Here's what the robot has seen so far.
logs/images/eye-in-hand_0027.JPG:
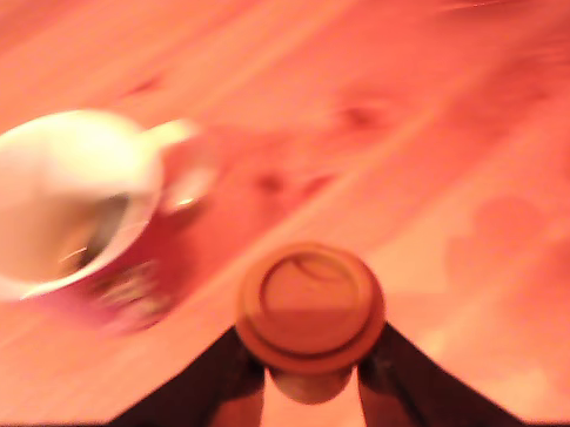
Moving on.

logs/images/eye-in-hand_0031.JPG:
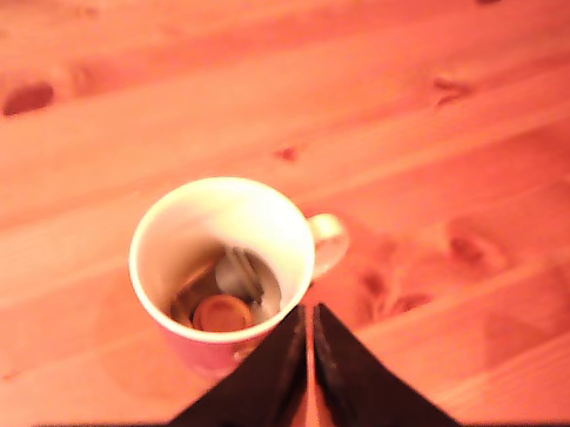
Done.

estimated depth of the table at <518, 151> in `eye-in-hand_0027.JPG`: 30.2 centimetres.
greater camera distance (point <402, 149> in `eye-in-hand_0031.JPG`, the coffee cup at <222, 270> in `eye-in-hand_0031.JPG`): Point <402, 149> in `eye-in-hand_0031.JPG`.
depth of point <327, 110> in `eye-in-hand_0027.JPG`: 33.5 centimetres.
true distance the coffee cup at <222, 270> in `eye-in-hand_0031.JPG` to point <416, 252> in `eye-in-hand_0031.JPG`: 13.7 centimetres.
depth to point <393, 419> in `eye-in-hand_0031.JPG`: 7.6 centimetres.
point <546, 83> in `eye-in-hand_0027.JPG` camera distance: 32.3 centimetres.
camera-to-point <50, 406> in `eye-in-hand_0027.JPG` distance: 26.3 centimetres.
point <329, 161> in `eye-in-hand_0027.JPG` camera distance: 31.5 centimetres.
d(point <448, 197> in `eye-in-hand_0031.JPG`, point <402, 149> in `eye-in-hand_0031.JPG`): 5.4 centimetres.
